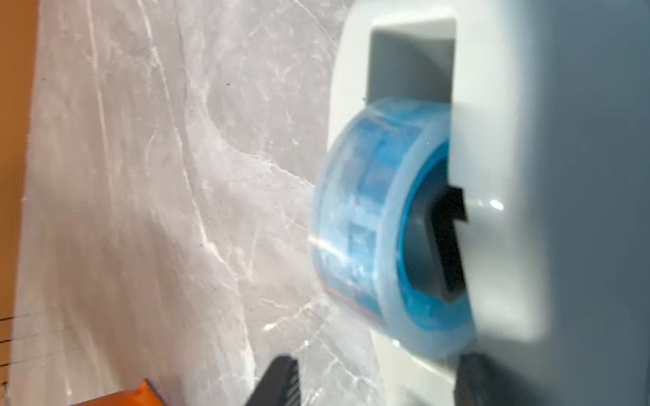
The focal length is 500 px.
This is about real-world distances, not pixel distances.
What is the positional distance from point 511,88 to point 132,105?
37.2 centimetres

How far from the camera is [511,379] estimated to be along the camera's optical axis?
9.2 centimetres

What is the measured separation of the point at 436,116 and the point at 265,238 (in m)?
0.160

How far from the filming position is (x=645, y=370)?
0.105 m

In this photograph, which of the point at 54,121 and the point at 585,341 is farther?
the point at 54,121

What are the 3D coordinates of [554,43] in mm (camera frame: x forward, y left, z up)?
(72, -36, 23)

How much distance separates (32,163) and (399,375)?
78.7 cm

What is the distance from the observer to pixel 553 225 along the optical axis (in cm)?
7.8

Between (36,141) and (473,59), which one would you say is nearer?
(473,59)

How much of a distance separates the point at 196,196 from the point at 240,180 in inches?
2.11

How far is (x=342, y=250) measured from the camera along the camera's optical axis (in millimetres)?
89

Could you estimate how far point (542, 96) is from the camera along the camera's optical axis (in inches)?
2.84

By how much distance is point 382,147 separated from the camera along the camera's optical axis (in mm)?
86

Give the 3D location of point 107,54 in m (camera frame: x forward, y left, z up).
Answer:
(0.451, 0.193, 0.128)

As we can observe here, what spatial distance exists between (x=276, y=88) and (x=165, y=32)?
0.509 feet

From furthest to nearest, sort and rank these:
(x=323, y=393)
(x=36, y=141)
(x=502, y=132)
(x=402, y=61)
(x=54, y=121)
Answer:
(x=36, y=141), (x=54, y=121), (x=323, y=393), (x=402, y=61), (x=502, y=132)

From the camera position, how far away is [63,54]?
61.0cm

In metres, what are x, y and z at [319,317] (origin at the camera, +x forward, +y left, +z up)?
(0.204, 0.001, -0.039)

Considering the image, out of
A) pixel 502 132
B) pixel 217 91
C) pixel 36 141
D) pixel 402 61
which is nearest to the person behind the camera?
pixel 502 132

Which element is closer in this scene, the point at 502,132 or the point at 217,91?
the point at 502,132

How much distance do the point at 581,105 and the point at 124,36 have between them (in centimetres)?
40.9

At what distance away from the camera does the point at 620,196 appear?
3.45 inches

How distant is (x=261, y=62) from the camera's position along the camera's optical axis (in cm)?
23.3
